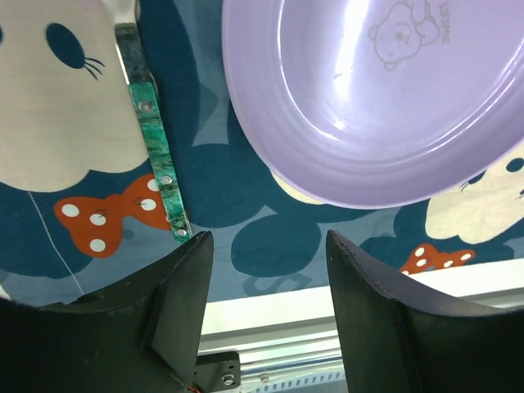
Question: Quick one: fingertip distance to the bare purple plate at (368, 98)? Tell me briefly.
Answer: Roughly 10.3 centimetres.

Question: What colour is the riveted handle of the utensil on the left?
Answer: Marbled green

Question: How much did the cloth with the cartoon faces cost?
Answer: I can't tell its price from a photo.

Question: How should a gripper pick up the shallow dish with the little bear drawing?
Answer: Pinch it gently by its raised rim and keep it level.

